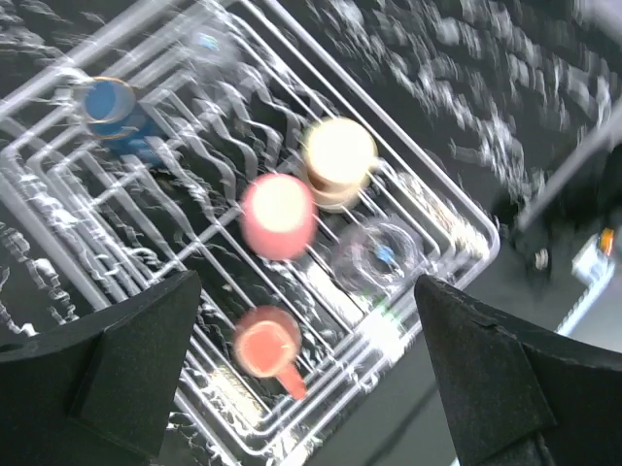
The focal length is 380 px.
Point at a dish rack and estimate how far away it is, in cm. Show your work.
Location: (121, 223)
Edge pixels: (71, 52), (382, 372)
Apparent size = √((382 − 71)² + (372 − 52)²) = 446 px
Actual size ≈ 55.1 cm
Depth = focal length × actual size ÷ apparent size = 380 × 55.1 ÷ 446 = 46.9 cm
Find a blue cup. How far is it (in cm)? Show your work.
Location: (118, 120)
Edge pixels: (99, 140), (143, 110)
Apparent size = √((143 − 99)² + (140 − 110)²) = 53 px
Actual size ≈ 5.2 cm
Depth = focal length × actual size ÷ apparent size = 380 × 5.2 ÷ 53 = 37.3 cm
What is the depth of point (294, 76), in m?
0.488
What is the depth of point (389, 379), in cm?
42.9
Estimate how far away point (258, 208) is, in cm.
32.0
